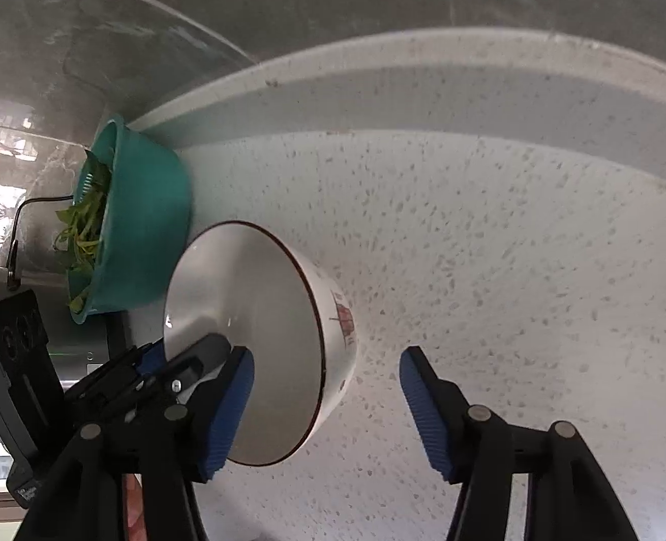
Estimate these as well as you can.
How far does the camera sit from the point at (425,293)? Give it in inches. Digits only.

6.4

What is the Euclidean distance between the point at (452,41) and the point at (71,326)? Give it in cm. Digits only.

45.2

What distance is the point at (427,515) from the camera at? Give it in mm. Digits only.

146

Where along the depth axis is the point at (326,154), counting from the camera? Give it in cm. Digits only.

20.1

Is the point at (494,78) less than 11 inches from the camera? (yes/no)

yes

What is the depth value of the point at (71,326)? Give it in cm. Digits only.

27.3

